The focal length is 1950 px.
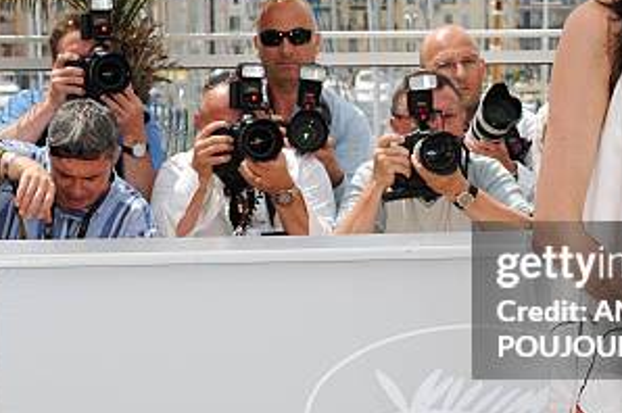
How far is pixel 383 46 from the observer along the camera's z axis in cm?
1755

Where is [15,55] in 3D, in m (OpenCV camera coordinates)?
(-1.07, -0.55, 7.04)

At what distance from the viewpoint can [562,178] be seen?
101 inches

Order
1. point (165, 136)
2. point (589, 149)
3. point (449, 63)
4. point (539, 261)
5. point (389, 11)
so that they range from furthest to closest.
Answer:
1. point (389, 11)
2. point (165, 136)
3. point (449, 63)
4. point (539, 261)
5. point (589, 149)

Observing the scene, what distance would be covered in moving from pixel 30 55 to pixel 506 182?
3.09m

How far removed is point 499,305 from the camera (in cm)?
323

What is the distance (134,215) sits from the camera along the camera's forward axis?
4005mm

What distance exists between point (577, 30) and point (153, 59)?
3966mm

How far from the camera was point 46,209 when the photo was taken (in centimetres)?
396

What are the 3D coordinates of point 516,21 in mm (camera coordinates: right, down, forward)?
(3222, -2894, 30371)

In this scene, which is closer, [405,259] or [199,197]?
[405,259]

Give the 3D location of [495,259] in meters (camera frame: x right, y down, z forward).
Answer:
(0.30, 0.09, 3.21)

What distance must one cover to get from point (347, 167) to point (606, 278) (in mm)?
2419

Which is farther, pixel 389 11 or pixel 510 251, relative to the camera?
pixel 389 11

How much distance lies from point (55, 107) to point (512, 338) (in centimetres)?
168

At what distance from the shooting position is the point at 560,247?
8.51 ft

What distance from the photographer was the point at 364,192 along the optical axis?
12.7ft

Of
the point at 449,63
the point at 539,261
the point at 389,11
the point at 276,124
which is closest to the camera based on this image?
the point at 539,261

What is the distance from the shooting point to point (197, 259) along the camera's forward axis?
3.16 metres

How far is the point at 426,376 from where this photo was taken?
3.22 meters

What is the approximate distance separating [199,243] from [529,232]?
0.55 m

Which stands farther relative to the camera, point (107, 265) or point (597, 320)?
point (107, 265)

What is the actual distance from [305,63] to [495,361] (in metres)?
1.86
